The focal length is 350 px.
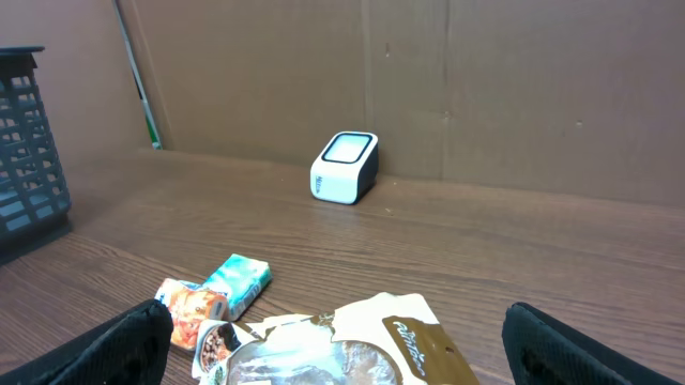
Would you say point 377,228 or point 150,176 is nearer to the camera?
point 377,228

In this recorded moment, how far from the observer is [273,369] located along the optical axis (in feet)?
0.901

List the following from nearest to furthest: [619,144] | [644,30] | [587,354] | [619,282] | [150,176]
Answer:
[587,354]
[619,282]
[644,30]
[619,144]
[150,176]

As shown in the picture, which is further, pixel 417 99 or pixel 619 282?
pixel 417 99

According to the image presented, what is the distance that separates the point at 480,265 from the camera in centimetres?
40.5

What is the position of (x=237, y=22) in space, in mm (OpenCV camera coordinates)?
(-214, -352, 722)

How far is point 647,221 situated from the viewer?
1.500 ft

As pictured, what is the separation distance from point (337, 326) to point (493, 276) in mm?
195

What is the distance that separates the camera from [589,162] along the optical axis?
0.518 meters

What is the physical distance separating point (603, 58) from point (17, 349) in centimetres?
76.7

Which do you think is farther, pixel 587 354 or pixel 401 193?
pixel 401 193

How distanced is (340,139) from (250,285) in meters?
0.335

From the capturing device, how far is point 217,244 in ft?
1.633

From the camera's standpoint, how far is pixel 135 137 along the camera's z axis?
1.045 m

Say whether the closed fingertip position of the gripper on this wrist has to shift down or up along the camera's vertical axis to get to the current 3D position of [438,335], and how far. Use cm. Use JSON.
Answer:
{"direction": "down", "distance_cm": 9.5}

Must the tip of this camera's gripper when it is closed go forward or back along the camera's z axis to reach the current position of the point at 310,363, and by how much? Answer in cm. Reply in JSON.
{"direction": "forward", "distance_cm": 18.3}

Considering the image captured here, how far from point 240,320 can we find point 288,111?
0.496 metres

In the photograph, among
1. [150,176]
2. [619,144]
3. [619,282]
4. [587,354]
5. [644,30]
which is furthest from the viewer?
[150,176]

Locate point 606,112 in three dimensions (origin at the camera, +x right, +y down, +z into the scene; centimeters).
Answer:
(37.8, -11.1, 48.6)

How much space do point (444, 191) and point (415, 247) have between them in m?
0.178

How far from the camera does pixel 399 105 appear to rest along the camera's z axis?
2.040 ft

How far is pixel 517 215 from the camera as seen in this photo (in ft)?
1.646

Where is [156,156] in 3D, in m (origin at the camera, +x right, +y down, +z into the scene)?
(-0.489, -0.092, 0.927)

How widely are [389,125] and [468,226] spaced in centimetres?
25.2

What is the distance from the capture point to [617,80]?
0.468 m

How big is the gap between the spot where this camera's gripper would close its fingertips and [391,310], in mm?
243

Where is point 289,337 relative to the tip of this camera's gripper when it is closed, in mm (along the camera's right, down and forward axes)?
(-43, 93, 207)
